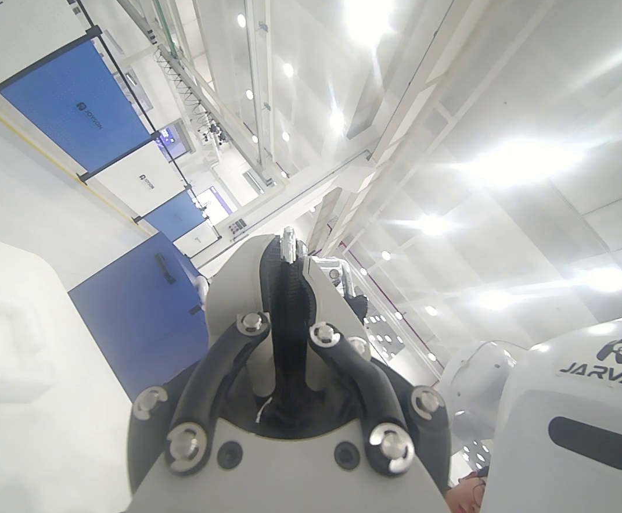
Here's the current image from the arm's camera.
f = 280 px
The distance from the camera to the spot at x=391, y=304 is 24 ft.
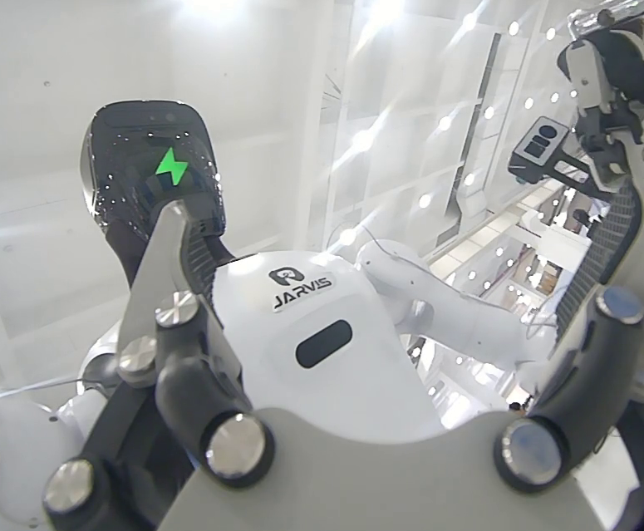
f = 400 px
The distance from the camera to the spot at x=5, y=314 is 13 ft.
